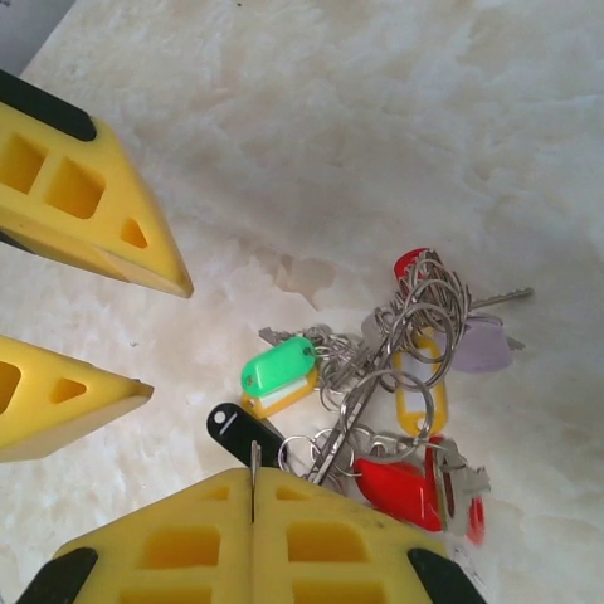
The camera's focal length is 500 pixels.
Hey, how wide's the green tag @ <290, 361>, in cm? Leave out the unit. 1.9
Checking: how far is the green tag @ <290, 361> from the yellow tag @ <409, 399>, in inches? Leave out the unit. 2.3
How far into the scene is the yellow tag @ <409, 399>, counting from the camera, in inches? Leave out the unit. 9.1
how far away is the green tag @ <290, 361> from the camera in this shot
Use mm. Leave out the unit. 245
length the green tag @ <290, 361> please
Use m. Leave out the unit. 0.042
